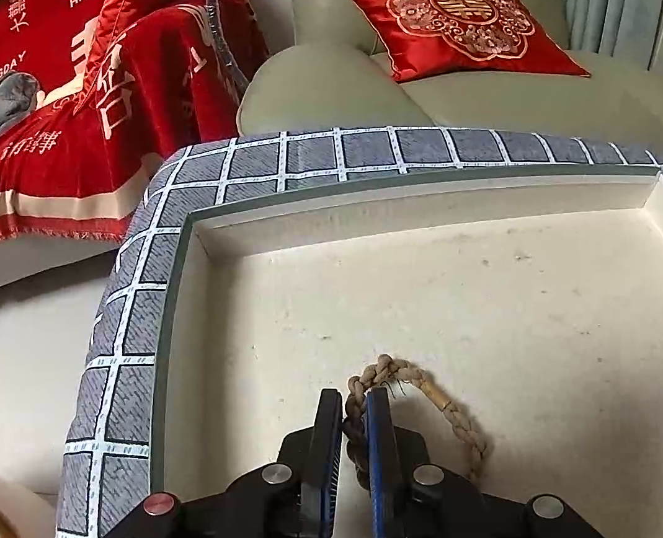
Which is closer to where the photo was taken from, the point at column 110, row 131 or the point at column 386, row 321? point at column 386, row 321
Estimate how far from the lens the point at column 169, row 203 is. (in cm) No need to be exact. 23
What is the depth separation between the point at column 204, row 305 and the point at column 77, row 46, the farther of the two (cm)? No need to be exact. 69
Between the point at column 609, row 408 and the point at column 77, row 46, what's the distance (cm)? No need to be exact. 140
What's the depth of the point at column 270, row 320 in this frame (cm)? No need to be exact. 17
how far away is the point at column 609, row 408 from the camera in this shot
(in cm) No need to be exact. 12
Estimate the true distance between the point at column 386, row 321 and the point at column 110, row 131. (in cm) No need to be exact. 61
